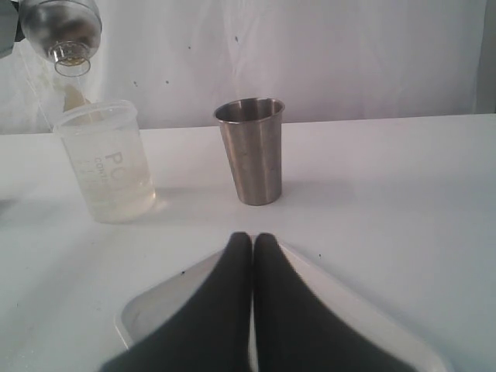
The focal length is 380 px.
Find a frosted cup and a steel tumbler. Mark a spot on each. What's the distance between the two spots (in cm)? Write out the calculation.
Frosted cup: pixel (108, 163), depth ≈ 47.0 cm
Steel tumbler: pixel (250, 152), depth ≈ 45.6 cm
Difference in the image plane ≈ 17.4 cm
Depth difference = 47.0 - 45.6 = 1.4 cm
Straight-line distance = sqrt(difference in the image plane^2 + depth difference^2) = sqrt(17.4^2 + 1.4^2) = 17.5 cm
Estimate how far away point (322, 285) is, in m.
0.356
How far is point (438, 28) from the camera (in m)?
0.661
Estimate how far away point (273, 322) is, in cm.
7.1
